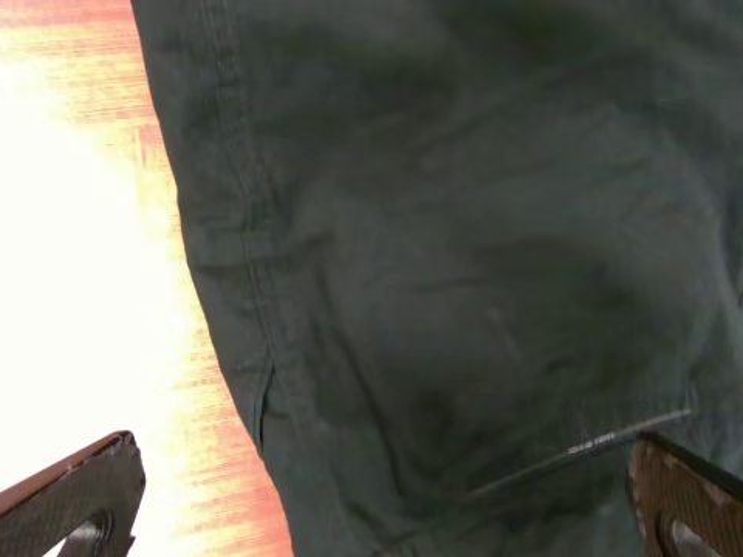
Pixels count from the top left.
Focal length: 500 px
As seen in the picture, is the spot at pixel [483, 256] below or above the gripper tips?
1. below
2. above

2

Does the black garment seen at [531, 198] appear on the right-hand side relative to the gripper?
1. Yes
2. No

1

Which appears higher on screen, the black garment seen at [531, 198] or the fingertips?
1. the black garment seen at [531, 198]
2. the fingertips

1

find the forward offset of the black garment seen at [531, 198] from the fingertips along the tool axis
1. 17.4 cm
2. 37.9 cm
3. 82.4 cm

1

